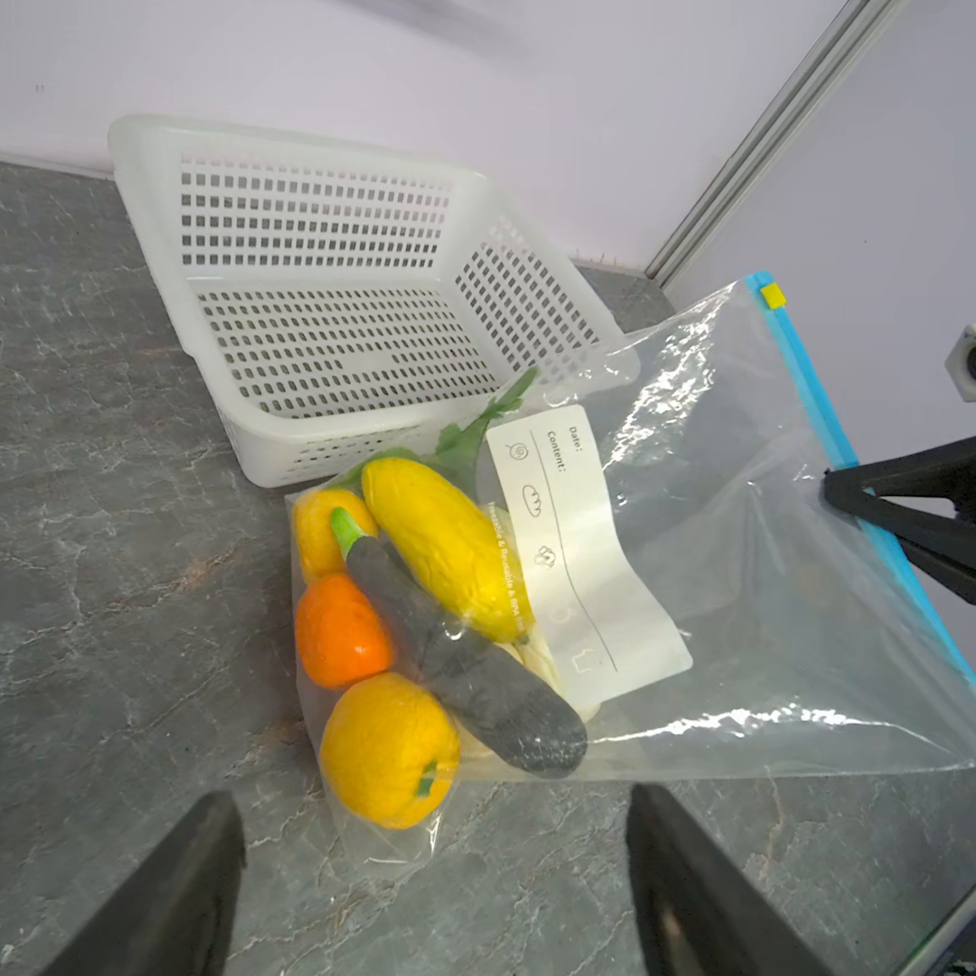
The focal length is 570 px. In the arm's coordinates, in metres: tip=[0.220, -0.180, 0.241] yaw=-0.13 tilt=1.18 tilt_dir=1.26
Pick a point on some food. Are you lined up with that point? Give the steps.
Food: pixel (443, 544)
Going straight down, the gripper lands at: (216, 935)
Error right in the picture ≈ 0.054 m
Error up in the picture ≈ 0.127 m
Picture right, in the arm's axes = (cos(yaw), sin(yaw)) = (cos(-0.13), sin(-0.13)) = (0.992, -0.130)
Picture up, in the arm's axes = (-sin(yaw), cos(yaw)) = (0.130, 0.992)
Move = error right * picture right + error up * picture up = 0.054 * (0.992, -0.130) + 0.127 * (0.130, 0.992) = (0.070, 0.119) m
New position = tip + move = (0.220, -0.180) + (0.070, 0.119) = (0.290, -0.061) m
Length of the move = sqrt(0.070^2 + 0.119^2) = 0.138 m
Lined up (within 0.02 m)? 0.138 >= 0.02, so no
